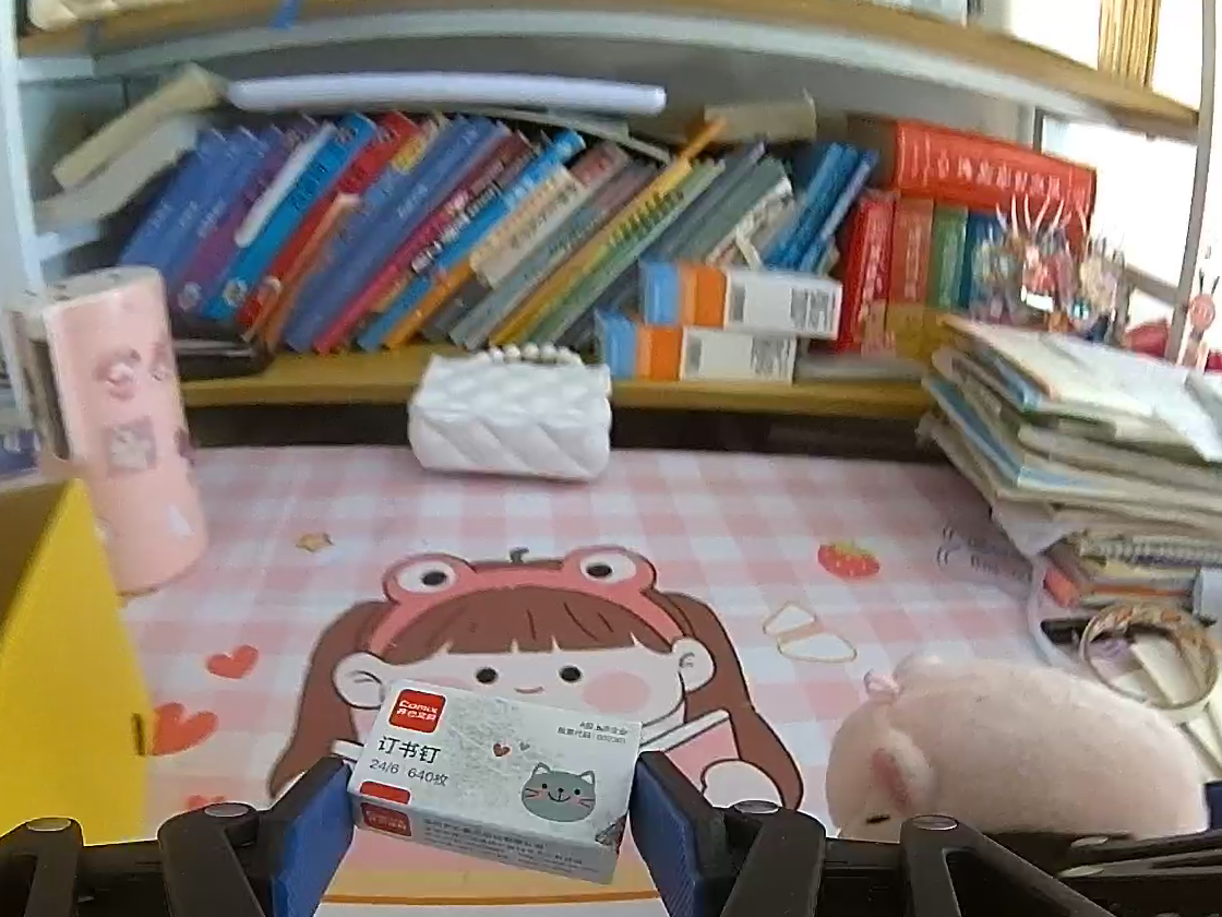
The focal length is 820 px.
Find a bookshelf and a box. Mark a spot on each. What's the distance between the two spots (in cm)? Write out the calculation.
Bookshelf: pixel (297, 381), depth ≈ 57.0 cm
Box: pixel (460, 770), depth ≈ 13.7 cm
Difference in the image plane ≈ 22.4 cm
Depth difference = 57.0 − 13.7 = 43.3 cm
Distance = √(difference in the image plane² + depth difference²) = √(22.4² + 43.3²) = 48.8 cm
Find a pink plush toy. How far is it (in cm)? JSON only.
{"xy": [994, 746], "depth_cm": 15.9}
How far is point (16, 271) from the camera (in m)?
0.49
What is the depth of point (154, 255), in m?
0.57
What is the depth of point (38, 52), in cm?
42.6
